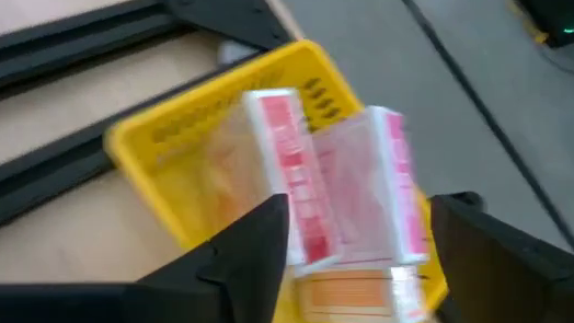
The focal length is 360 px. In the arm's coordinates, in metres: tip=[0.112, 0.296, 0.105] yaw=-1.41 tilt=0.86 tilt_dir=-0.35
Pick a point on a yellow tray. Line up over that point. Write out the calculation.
Yellow tray: pixel (172, 129)
Where the gripper would land: (310, 229)
Error right in the image ~ -0.054 m
Error up in the image ~ 0.049 m
Image right, in the arm's axes = (cos(yaw), sin(yaw)) = (cos(-1.41), sin(-1.41)) = (0.160, -0.987)
Image up, in the arm's axes = (-sin(yaw), cos(yaw)) = (0.987, 0.160)
Move = error right * image right + error up * image up = -0.054 * (0.160, -0.987) + 0.049 * (0.987, 0.160) = (0.040, 0.061) m
Target = tip + move = (0.112, 0.296) + (0.040, 0.061) = (0.152, 0.357) m
Length of the move = sqrt(0.040**2 + 0.061**2) = 0.073 m
Lined up already (within 0.02 m)? 0.073 >= 0.02, so no
